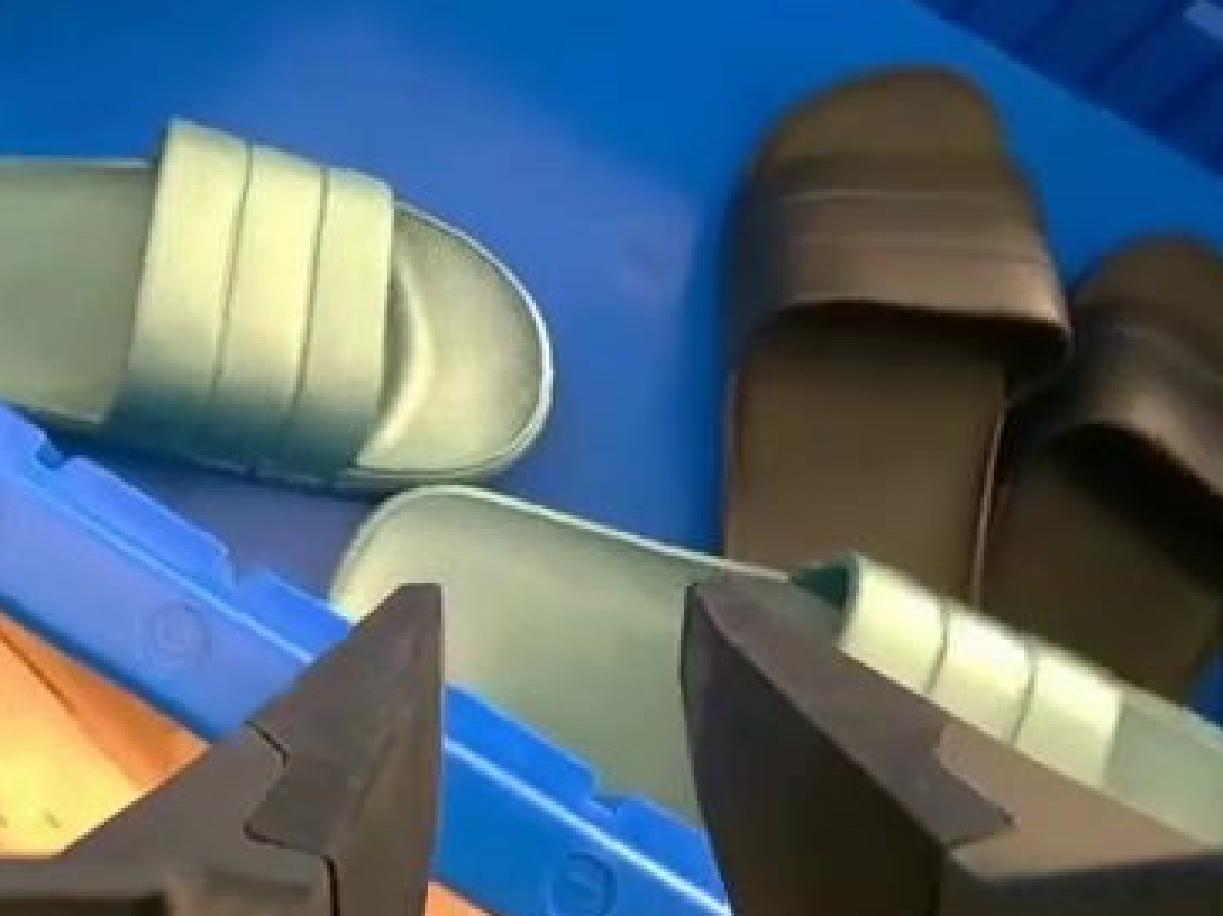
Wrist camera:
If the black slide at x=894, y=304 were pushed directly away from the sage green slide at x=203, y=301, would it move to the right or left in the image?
Right.
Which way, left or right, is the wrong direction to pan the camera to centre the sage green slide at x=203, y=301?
Right.
